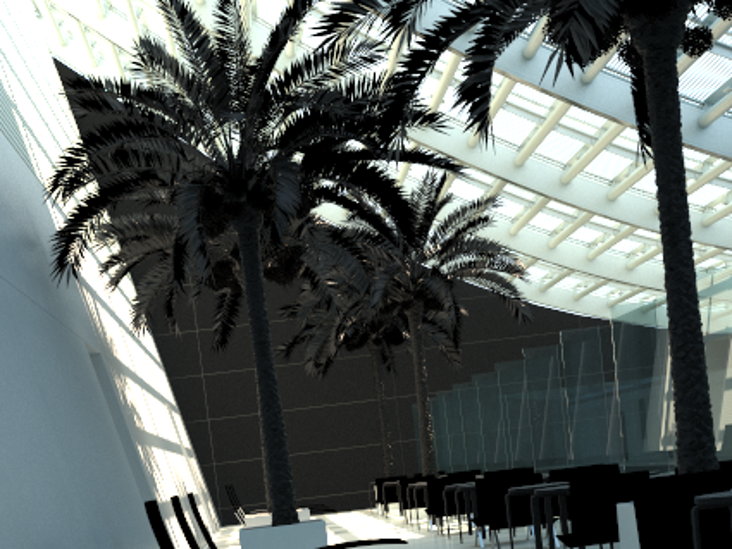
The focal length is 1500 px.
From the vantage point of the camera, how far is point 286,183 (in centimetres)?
1641

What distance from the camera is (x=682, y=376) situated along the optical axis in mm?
12118

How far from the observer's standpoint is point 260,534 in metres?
16.9

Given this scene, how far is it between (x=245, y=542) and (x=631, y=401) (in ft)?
15.3

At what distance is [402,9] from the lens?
12.6 meters

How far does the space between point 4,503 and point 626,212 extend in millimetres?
22604

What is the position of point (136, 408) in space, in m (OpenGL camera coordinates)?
(-3.73, -2.13, -24.69)

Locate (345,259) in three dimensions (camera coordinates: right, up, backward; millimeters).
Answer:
(-313, 197, -23216)

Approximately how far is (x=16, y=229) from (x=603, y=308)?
28248 mm

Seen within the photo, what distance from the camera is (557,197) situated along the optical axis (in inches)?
1198

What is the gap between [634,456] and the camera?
17.2 meters

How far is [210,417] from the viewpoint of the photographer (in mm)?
42010

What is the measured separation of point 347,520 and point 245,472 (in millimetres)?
7737

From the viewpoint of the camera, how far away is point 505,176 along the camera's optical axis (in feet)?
99.7

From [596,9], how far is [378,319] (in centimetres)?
2871

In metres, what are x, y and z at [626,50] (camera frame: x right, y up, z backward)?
(2.09, 1.72, -13.09)

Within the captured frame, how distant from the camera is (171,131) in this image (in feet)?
56.4

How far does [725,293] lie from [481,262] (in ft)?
52.0

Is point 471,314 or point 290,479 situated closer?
point 290,479
